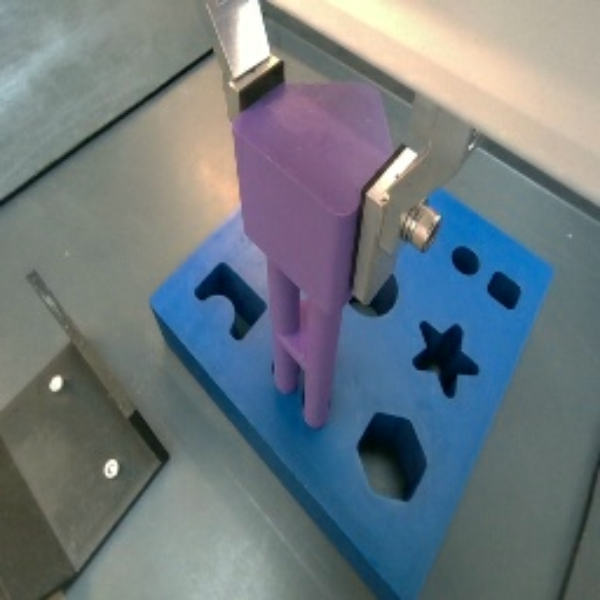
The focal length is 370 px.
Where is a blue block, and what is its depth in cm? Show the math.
Location: (469, 305)
Opposite edges: (265, 457), (517, 244)
Span in the image = sqrt((517 - 265)**2 + (457 - 244)**2) = 330 px
True span ~ 24.0 cm
Distance = focal length * true span / span in the image = 370 * 24.0 / 330 = 26.9 cm
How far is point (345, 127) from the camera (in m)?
0.130
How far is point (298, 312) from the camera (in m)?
0.187
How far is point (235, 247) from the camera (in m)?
0.295
